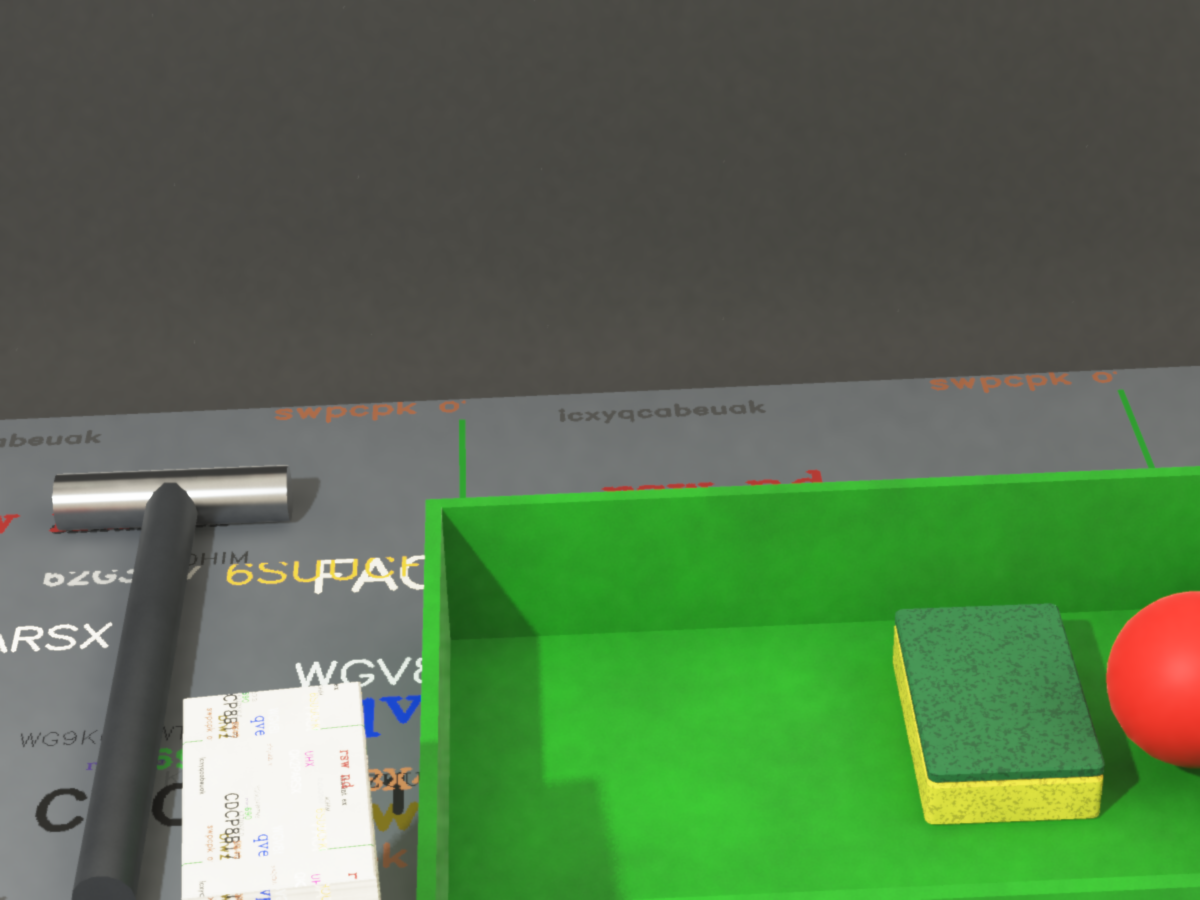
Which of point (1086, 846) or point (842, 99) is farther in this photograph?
point (842, 99)

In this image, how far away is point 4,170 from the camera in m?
1.329

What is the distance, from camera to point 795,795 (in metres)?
1.063

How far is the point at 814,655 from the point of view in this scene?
3.739 ft

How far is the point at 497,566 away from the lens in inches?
44.62

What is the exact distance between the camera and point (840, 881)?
1.020 metres

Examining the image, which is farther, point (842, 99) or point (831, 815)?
point (842, 99)

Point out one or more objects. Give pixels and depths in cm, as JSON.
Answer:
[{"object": "hammer", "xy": [149, 635], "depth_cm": 112.6}]

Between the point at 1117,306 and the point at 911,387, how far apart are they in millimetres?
153

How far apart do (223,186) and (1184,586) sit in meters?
0.530

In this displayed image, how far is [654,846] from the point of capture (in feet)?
3.410

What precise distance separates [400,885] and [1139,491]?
0.363 meters

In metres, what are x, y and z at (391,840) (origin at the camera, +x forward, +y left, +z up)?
(1.050, 0.085, -0.158)

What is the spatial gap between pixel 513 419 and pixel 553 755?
0.871 feet

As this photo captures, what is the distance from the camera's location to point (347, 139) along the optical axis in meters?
1.329

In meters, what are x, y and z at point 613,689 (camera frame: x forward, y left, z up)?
(1.123, -0.006, -0.104)

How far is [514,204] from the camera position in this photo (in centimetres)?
135.4
